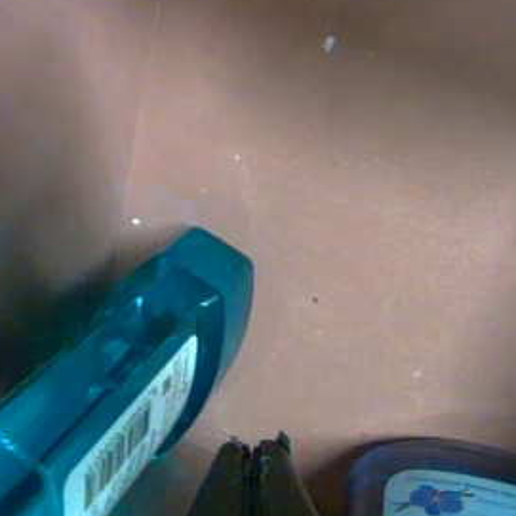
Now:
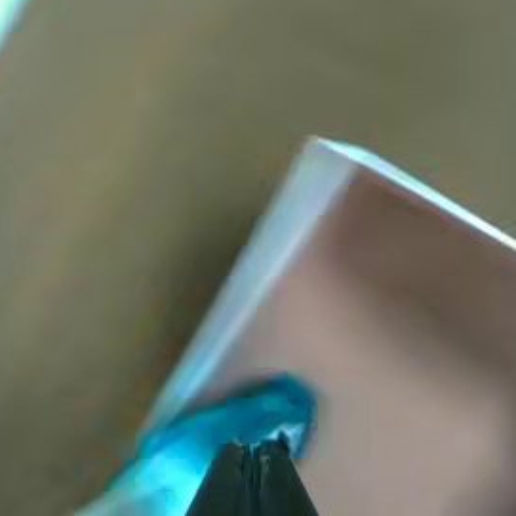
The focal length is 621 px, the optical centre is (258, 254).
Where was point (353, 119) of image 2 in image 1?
out of view
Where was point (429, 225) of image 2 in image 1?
out of view
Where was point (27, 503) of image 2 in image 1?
out of view
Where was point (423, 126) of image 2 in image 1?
out of view
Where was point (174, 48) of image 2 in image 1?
out of view
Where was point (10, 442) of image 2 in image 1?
out of view
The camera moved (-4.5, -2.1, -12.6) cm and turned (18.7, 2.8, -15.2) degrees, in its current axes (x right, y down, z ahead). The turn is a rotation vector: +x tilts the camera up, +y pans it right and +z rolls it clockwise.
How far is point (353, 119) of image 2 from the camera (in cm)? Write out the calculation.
Same point in image 1: out of view, so can't triangulate
Depth by eye ≈ 30.9 cm
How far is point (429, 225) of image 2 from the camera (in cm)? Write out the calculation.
Same point in image 1: out of view, so can't triangulate
Depth by eye ≈ 28.9 cm
